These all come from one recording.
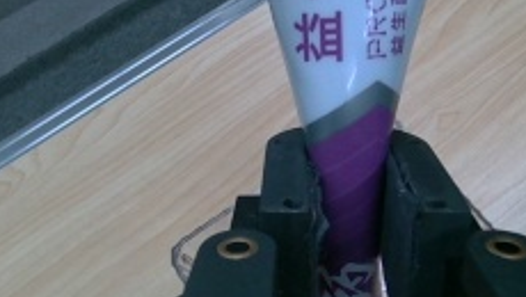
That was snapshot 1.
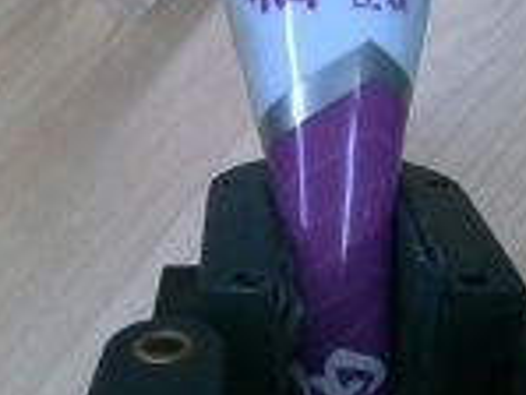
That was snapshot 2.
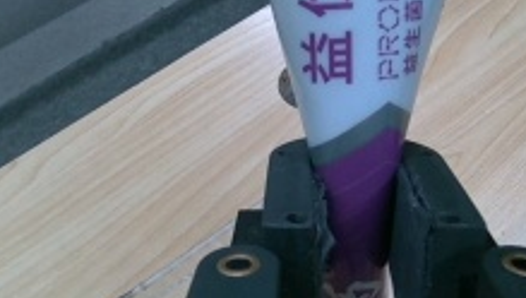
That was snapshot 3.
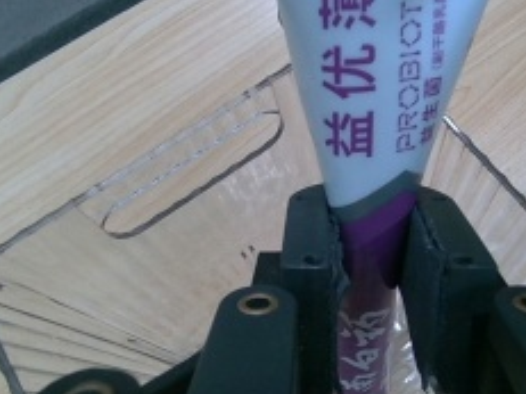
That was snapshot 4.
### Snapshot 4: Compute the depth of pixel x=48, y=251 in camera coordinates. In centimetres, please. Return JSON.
{"answer_cm": 12.0}

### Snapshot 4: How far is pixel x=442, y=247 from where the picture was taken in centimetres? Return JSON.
{"answer_cm": 7.8}

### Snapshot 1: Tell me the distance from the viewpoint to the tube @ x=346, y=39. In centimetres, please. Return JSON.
{"answer_cm": 8.1}

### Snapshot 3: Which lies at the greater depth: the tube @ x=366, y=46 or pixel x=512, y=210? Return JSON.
{"answer": "pixel x=512, y=210"}

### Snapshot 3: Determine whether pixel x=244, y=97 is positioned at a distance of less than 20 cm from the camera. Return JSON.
{"answer": false}

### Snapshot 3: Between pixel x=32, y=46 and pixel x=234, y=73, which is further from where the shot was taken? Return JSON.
{"answer": "pixel x=32, y=46"}

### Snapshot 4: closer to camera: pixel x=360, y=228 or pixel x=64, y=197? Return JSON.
{"answer": "pixel x=360, y=228"}

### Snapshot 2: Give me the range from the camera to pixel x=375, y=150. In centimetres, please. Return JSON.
{"answer_cm": 8.8}

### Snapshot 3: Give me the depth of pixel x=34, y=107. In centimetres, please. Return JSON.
{"answer_cm": 125.8}

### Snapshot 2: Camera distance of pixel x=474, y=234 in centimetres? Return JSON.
{"answer_cm": 8.6}

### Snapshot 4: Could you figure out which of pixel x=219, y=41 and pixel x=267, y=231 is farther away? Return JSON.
{"answer": "pixel x=219, y=41"}

